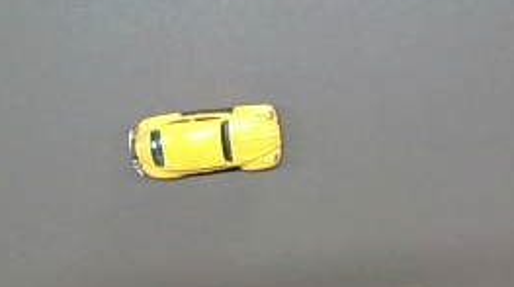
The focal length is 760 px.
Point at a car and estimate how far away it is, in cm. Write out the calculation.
Position in the image: (200, 141)
Opposite edges: (129, 148), (281, 135)
Span in the image = √((281 - 129)² + (148 - 135)²) = 153 px
Physical span ≈ 10.9 cm
Distance from the camera = focal length × physical span / span in the image = 760 × 10.9 / 153 = 54.1 cm
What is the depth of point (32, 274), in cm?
57.6
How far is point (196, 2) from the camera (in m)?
0.545
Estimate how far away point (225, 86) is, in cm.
55.6
